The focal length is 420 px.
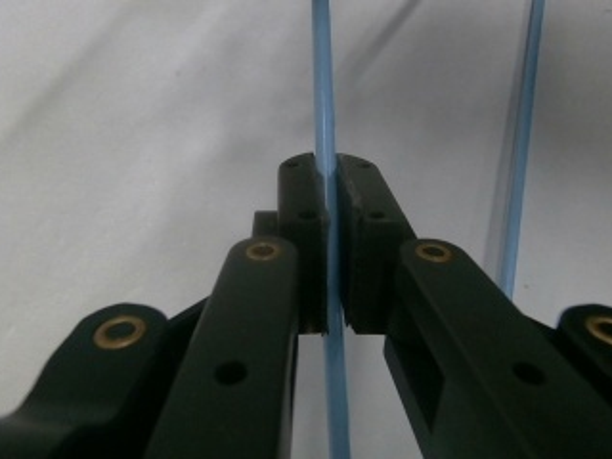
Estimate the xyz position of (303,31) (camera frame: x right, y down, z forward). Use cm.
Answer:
(-0.1, -7.5, 15.8)

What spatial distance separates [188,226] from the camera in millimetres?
125

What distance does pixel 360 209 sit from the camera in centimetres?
8.6

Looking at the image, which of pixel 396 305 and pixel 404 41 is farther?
pixel 404 41

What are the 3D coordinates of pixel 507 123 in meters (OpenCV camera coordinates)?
(0.080, -0.042, 0.164)

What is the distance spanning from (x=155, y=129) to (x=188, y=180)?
0.021 metres

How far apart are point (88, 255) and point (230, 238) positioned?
4.0 centimetres

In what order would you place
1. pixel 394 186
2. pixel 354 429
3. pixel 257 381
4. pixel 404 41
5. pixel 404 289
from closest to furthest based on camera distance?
pixel 257 381, pixel 404 289, pixel 354 429, pixel 394 186, pixel 404 41

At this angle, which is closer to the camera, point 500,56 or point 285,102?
point 285,102

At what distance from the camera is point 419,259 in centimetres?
7.4

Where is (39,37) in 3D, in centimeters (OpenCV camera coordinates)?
(-8.8, -6.3, 13.4)

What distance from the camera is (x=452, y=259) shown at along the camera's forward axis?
0.074 m

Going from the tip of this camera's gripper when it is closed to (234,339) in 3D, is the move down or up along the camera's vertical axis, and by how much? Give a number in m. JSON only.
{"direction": "down", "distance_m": 0.019}

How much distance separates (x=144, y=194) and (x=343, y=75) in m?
0.084

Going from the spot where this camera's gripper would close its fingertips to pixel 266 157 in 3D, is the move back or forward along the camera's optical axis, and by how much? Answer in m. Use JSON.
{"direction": "forward", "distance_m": 0.030}

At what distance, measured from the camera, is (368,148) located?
0.484 ft

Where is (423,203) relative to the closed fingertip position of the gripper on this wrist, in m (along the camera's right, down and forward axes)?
(0.038, -0.004, 0.037)

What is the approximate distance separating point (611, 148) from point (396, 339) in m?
0.151

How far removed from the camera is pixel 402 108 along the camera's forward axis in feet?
0.512

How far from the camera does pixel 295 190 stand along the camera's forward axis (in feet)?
0.322

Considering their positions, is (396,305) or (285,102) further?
(285,102)

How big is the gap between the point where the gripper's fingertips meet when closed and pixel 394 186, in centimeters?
4.7

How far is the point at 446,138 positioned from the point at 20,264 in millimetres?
145

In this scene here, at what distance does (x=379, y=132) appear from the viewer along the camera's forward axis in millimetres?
150

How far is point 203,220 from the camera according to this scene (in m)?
0.127

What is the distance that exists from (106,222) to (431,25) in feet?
0.485

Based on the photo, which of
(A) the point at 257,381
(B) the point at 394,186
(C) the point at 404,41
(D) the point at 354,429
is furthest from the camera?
(C) the point at 404,41
